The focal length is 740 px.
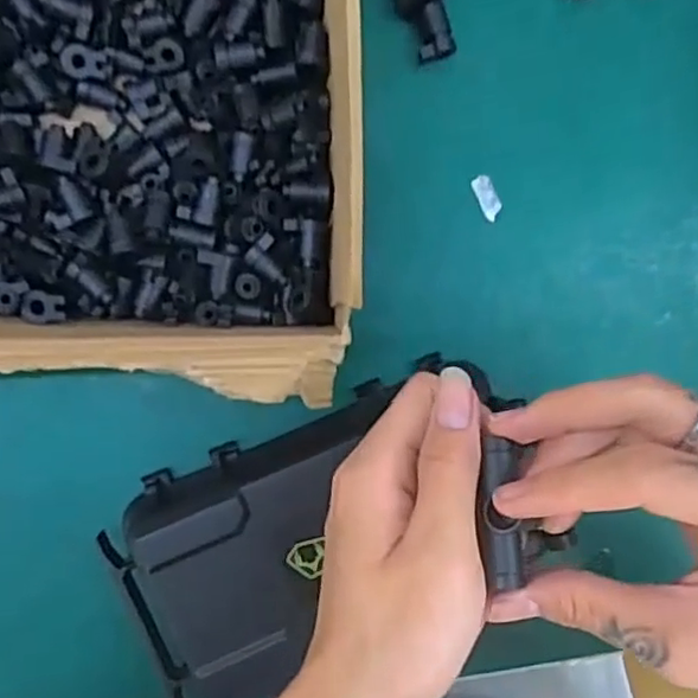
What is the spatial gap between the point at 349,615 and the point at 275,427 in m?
0.122

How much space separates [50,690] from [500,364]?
0.249m

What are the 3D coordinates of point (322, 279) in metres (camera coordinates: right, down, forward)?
(-0.010, -0.028, 0.307)

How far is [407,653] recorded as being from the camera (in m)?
0.223

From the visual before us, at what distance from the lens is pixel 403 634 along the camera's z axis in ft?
0.733

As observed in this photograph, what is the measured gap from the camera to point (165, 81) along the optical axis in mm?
319

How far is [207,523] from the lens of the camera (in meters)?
0.300

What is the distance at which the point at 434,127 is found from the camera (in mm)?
349

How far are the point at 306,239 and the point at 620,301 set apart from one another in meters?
0.156

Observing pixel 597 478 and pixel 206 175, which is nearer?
pixel 597 478

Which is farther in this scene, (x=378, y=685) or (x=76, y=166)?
(x=76, y=166)

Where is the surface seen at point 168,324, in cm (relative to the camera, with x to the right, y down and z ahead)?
(-7.3, -1.0, 30.9)

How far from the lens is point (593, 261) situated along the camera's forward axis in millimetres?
352

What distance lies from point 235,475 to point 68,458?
2.90 inches

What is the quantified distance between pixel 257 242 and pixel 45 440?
0.127m

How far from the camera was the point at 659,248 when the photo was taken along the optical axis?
0.355m

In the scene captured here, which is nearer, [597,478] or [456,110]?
[597,478]

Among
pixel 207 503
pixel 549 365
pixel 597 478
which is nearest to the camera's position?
pixel 597 478

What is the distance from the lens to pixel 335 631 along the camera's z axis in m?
0.239

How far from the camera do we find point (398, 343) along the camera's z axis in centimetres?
34.3

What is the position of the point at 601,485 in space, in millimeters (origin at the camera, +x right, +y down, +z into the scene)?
(73, 40, 209)

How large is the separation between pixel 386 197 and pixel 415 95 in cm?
4.9

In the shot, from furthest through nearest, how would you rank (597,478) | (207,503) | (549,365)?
(549,365)
(207,503)
(597,478)
